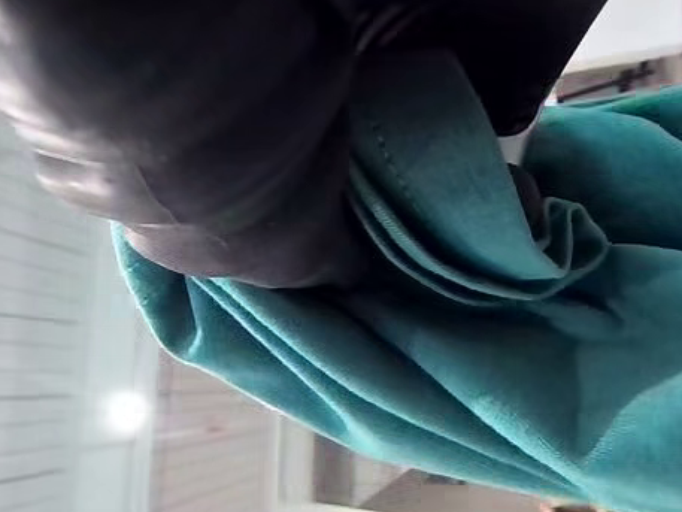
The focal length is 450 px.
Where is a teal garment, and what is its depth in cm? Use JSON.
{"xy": [605, 357], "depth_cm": 7.6}
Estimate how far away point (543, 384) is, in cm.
7.5
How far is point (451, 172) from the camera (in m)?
0.066
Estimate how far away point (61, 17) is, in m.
0.040
